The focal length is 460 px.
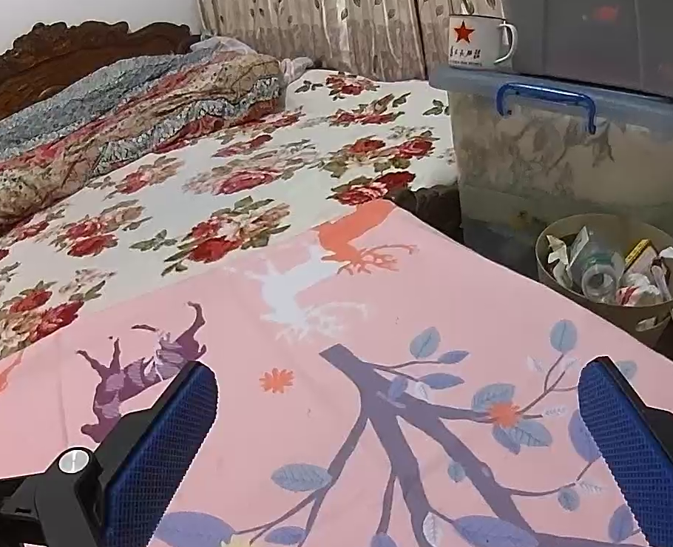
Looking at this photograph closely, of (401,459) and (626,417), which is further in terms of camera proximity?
(401,459)

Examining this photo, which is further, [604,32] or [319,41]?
[319,41]

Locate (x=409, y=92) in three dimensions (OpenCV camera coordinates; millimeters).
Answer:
(224, -578, 1360)

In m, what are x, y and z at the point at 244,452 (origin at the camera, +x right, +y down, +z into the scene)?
(-0.079, 0.148, 0.352)

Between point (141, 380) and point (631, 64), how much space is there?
2.469 feet

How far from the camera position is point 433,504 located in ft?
0.944

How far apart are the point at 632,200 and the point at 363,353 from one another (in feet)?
1.455

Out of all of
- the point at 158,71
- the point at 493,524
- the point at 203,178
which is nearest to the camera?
the point at 493,524

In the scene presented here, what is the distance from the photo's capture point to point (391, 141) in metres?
1.120

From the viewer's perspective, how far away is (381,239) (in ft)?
2.020

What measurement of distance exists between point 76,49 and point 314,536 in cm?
240.4

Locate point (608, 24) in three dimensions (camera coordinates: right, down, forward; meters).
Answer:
(0.378, -0.354, 0.489)

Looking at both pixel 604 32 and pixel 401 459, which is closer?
pixel 401 459

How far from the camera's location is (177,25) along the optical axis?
2185 millimetres

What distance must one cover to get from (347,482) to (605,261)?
36.7cm

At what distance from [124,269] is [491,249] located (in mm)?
697

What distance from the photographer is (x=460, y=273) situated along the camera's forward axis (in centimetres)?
51.3

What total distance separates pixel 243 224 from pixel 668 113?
74.4cm

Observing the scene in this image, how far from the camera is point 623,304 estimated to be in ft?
1.461

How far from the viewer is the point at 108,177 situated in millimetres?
1326

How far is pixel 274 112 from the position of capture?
1576mm

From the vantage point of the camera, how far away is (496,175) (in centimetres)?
70.5

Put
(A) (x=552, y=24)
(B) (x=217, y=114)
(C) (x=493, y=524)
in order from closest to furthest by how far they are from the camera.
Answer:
(C) (x=493, y=524) < (A) (x=552, y=24) < (B) (x=217, y=114)
